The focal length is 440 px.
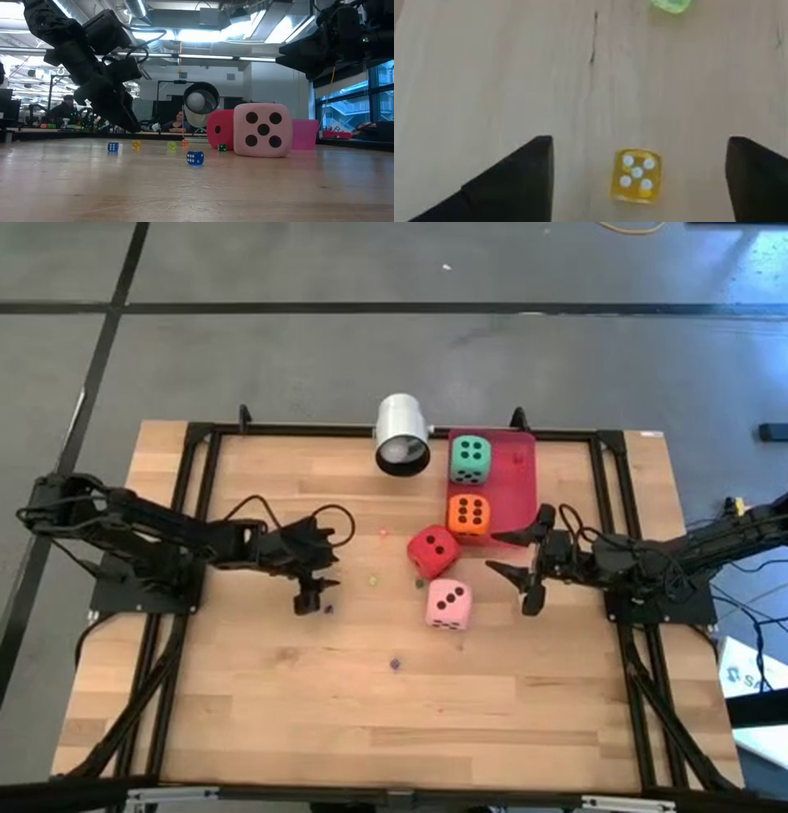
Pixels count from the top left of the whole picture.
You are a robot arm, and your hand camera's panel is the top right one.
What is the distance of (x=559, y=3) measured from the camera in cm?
17.0

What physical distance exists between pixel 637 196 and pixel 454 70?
3.14 inches

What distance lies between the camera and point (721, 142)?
151mm

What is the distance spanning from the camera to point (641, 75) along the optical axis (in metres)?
0.16

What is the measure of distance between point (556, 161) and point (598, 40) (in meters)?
0.05

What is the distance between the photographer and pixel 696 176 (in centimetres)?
14.7

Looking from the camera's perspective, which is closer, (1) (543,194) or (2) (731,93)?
(1) (543,194)

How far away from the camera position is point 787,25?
0.16 m

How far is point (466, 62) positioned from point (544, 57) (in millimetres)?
29

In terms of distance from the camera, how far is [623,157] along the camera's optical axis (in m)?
0.15

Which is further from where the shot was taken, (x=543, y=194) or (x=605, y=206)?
(x=605, y=206)

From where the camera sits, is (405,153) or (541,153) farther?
(405,153)

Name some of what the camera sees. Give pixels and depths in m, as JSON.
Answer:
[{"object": "tiny yellow die", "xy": [635, 174], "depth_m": 0.146}]

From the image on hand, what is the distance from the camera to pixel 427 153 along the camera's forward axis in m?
0.15

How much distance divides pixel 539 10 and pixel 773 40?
0.09m

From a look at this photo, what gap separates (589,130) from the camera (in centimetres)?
15.4

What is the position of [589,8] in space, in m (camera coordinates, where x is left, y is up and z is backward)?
(0.000, 0.040, -0.169)

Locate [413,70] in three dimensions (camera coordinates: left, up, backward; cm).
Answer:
(6.5, 1.5, -16.3)
